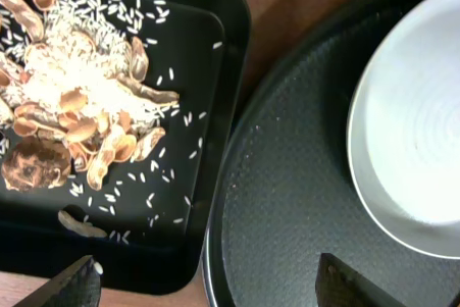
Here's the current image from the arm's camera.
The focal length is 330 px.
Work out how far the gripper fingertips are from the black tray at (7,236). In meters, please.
0.190
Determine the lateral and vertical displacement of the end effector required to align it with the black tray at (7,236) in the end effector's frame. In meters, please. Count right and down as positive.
-0.138, 0.076
